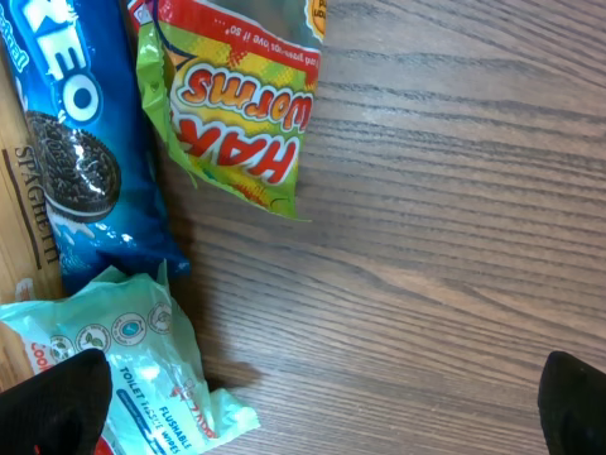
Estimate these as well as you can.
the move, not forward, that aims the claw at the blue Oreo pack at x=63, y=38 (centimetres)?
left: 9.6 centimetres / up: 6.9 centimetres
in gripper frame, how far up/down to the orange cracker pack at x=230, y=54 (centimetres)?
up: 6.4 centimetres
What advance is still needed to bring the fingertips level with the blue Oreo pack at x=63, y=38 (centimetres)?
around 9.8 centimetres
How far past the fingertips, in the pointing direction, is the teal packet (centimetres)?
around 7.1 centimetres
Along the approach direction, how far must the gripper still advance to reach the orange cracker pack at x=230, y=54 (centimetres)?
around 7.6 centimetres
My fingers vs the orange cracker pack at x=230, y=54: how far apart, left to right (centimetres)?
left: 2.9 centimetres
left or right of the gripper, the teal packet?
left
